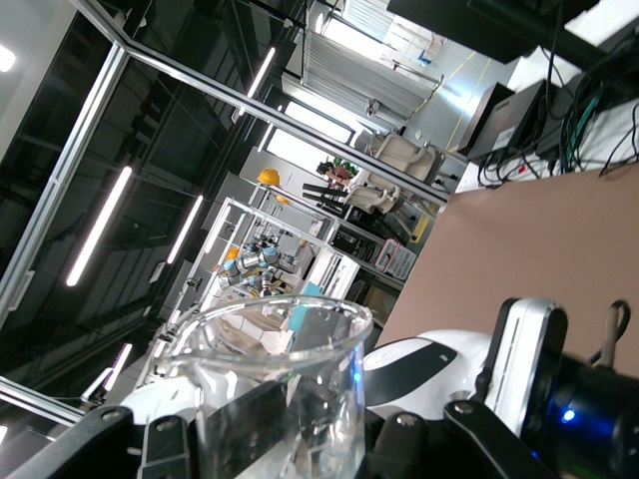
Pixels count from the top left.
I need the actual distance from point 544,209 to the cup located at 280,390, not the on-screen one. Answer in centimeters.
I get 78.8 centimeters.

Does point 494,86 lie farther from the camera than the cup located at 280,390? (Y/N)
Y

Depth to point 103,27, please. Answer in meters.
I'd estimate 1.039 meters.

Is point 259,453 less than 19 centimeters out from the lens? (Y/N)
Y

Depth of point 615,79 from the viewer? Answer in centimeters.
64.4 centimeters.

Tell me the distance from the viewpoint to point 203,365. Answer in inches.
Approximately 3.7 inches.

